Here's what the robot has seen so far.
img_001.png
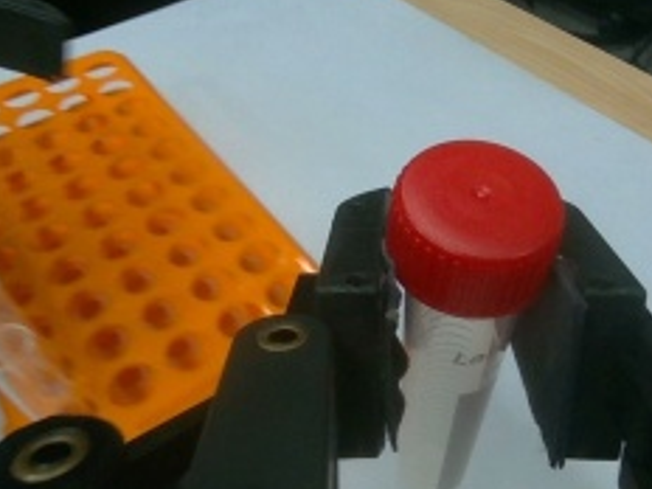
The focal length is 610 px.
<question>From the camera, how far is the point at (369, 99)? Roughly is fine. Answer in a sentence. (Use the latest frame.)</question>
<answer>The depth of the point at (369, 99) is 0.42 metres.</answer>
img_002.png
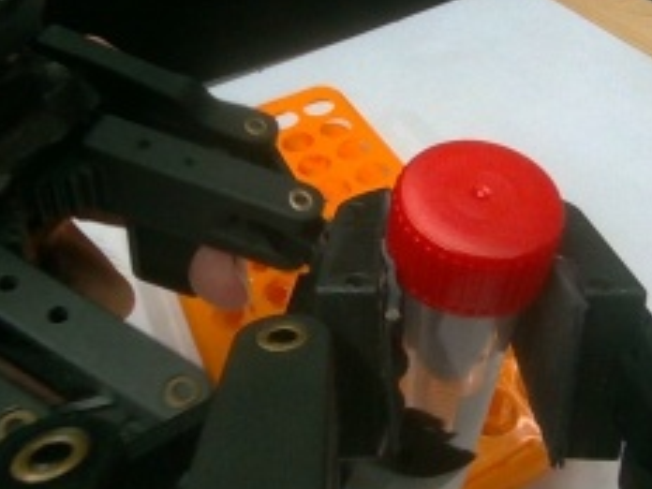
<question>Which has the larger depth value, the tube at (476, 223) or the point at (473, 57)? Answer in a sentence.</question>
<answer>Of the tube at (476, 223) and the point at (473, 57), the one farther from the camera is the point at (473, 57).</answer>
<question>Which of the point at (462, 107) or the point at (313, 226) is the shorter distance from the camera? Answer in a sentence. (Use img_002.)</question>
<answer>Between the point at (313, 226) and the point at (462, 107), the nearer to the camera turns out to be the point at (313, 226).</answer>
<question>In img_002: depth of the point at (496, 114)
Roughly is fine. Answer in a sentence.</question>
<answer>Looking through the camera, the point at (496, 114) is about 0.40 metres away.</answer>
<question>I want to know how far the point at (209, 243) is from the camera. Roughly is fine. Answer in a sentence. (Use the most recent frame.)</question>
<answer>In camera coordinates, the point at (209, 243) has a depth of 0.14 metres.</answer>
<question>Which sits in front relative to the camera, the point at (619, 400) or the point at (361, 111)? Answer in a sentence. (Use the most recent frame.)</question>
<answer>Of the point at (619, 400) and the point at (361, 111), the one in front from the camera's view is the point at (619, 400).</answer>
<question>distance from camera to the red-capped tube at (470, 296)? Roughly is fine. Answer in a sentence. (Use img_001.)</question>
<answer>Relative to the camera, the red-capped tube at (470, 296) sits at a depth of 0.08 metres.</answer>
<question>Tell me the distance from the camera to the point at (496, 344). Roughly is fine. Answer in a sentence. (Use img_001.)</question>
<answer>The distance from the camera to the point at (496, 344) is 0.09 metres.</answer>
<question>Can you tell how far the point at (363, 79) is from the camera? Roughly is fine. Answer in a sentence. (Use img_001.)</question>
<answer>The point at (363, 79) has a depth from the camera of 0.43 metres.</answer>
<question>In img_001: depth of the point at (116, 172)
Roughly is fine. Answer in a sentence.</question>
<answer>From where the picture was taken, the point at (116, 172) is about 0.32 metres away.</answer>
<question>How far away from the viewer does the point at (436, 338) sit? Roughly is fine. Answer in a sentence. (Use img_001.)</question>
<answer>The point at (436, 338) sits 0.08 metres from the camera.</answer>
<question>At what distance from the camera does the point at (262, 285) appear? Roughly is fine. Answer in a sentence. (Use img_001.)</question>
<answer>The distance between the camera and the point at (262, 285) comes out to 0.26 metres.</answer>
